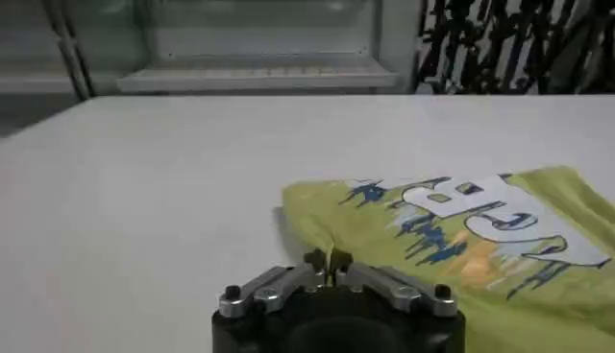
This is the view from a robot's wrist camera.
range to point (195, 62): 120 cm
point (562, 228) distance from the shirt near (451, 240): 10 cm
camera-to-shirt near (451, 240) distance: 24 cm
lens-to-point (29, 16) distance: 116 cm
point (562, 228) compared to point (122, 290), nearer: point (122, 290)
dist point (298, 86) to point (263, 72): 14 cm
